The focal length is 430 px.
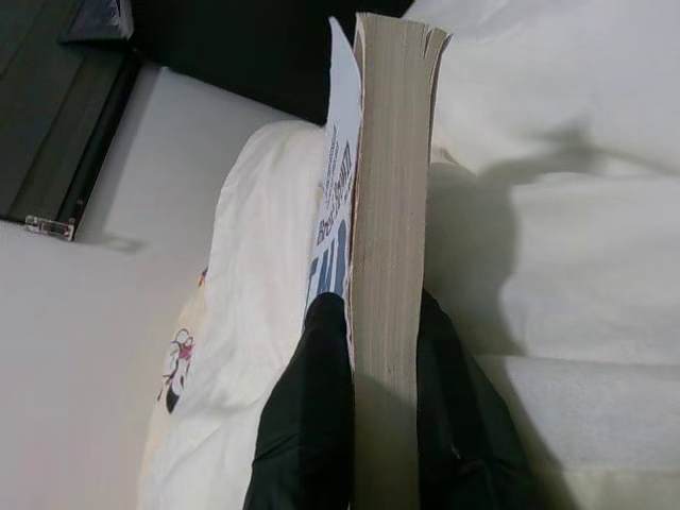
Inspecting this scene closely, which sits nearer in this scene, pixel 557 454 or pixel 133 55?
pixel 557 454

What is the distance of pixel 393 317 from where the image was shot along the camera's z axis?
7.8 cm

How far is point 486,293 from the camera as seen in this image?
10.9cm

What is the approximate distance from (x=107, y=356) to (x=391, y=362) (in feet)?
2.95

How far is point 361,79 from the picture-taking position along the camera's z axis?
0.09 meters

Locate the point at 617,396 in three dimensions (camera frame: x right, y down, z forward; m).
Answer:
(0.045, 0.023, 0.071)

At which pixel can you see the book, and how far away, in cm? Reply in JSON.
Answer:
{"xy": [389, 180], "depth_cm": 8.6}

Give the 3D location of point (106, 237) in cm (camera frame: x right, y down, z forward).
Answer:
(-47.0, -3.5, 86.4)

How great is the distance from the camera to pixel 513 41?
17.2cm

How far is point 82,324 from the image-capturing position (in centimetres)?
82.9

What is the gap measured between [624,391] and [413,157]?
0.06 meters

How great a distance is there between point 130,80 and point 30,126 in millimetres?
223

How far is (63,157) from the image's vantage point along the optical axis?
33.99 inches

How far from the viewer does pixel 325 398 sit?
0.224 ft

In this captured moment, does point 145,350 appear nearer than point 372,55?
No

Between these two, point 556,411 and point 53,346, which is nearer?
point 556,411

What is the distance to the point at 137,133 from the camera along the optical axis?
3.045 feet

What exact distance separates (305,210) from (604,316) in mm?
198
